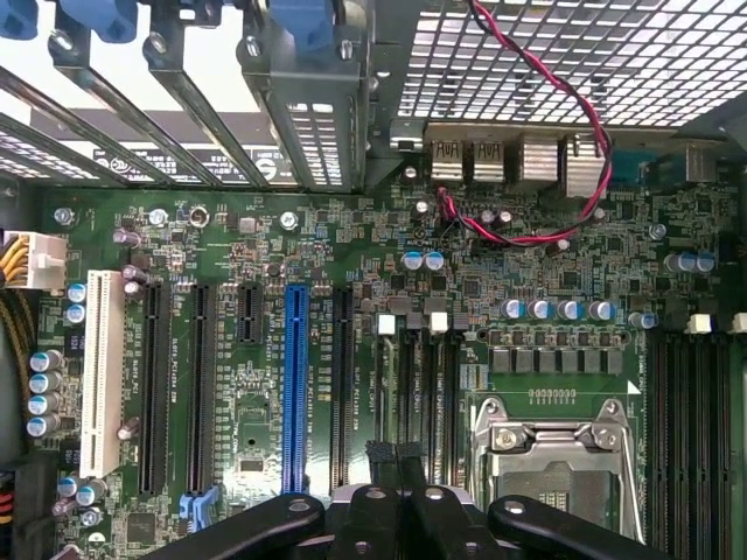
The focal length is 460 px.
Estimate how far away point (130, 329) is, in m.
0.20
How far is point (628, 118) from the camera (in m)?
0.17
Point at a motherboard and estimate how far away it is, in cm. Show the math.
Location: (297, 329)
Edge pixels: (58, 374), (650, 361)
Apparent size = √((650 − 58)² + (374 − 361)²) = 592 px
Physical size ≈ 26.8 cm
Depth = focal length × physical size / apparent size = 460 × 26.8 / 592 = 20.8 cm
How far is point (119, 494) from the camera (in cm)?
20.1
